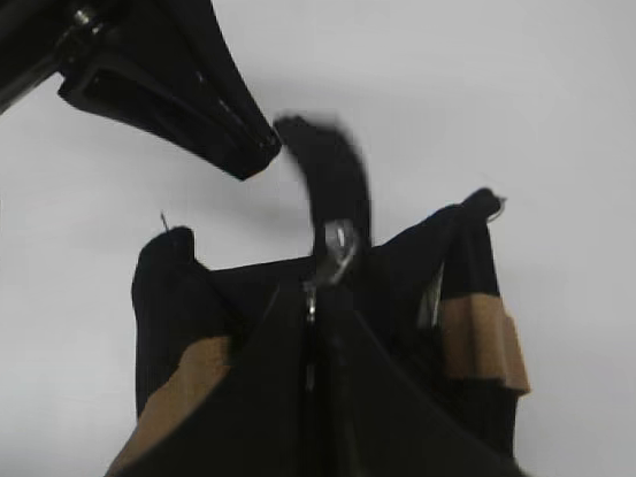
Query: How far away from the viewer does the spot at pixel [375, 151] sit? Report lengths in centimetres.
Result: 38.7 centimetres
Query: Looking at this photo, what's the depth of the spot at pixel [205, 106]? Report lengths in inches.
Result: 7.0 inches
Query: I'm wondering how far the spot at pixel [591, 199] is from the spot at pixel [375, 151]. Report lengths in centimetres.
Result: 15.7 centimetres
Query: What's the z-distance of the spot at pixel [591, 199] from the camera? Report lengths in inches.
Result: 15.7 inches
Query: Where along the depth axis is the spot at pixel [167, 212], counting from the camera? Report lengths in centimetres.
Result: 35.6 centimetres
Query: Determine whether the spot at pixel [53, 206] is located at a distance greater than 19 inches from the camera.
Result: no
